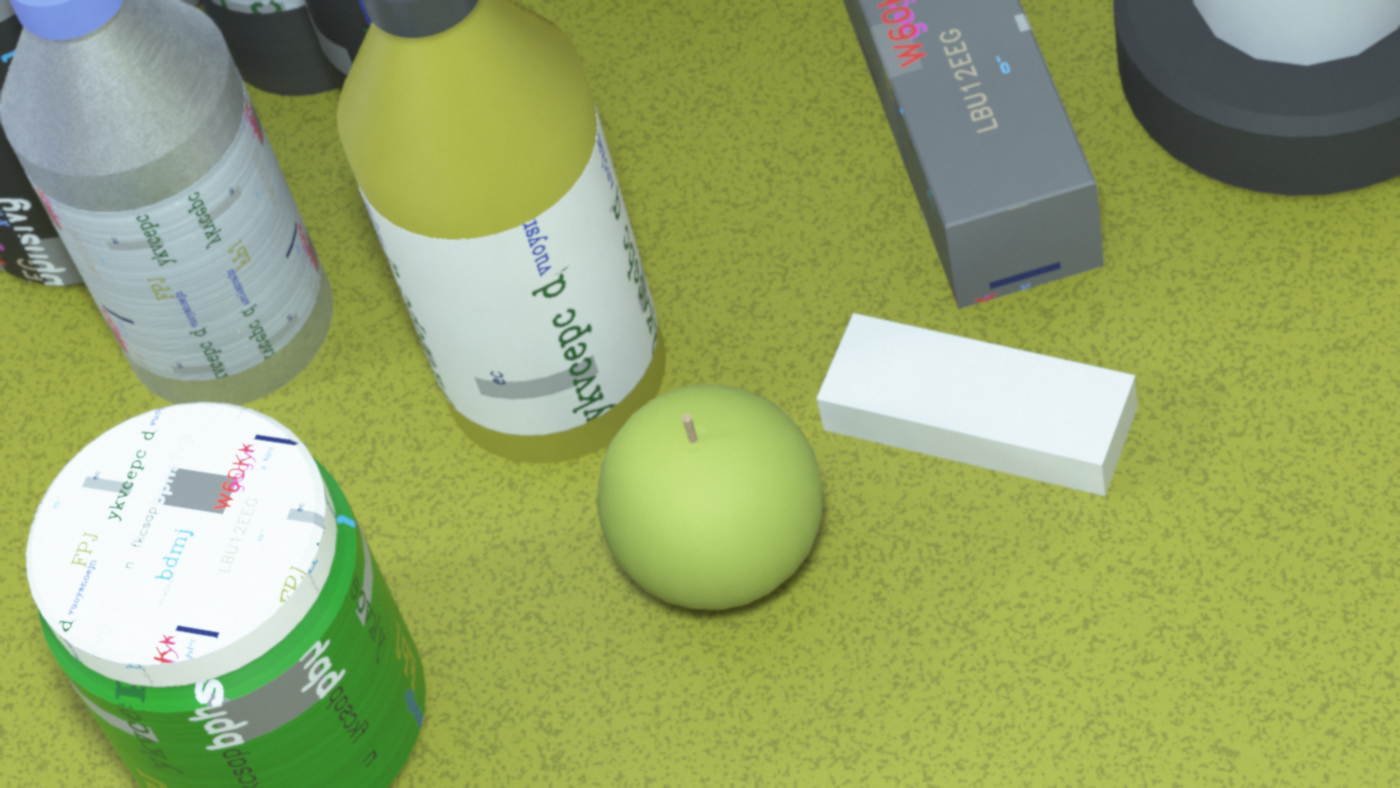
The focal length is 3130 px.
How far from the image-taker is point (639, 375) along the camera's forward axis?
88.7 cm

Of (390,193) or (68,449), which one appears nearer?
(390,193)

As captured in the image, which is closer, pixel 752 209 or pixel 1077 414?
pixel 1077 414

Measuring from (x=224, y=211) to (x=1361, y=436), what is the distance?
31.9cm

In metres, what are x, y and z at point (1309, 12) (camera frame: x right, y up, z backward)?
(0.170, 0.106, -0.870)

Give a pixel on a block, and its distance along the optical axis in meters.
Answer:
[979, 403], 0.864 meters

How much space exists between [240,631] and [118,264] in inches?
6.05

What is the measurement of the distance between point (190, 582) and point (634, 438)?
130 mm

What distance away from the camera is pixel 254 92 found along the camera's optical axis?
99.5cm

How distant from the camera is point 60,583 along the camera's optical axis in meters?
0.773

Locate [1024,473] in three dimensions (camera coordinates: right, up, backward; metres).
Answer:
(0.090, -0.022, -0.865)

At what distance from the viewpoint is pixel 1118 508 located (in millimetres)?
856

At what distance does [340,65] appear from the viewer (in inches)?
36.07

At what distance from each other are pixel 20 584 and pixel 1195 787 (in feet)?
1.117

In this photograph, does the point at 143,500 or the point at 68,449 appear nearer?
the point at 143,500

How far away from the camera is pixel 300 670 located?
0.776m

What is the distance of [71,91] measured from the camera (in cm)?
82.6

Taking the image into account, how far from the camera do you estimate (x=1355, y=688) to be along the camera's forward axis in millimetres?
814
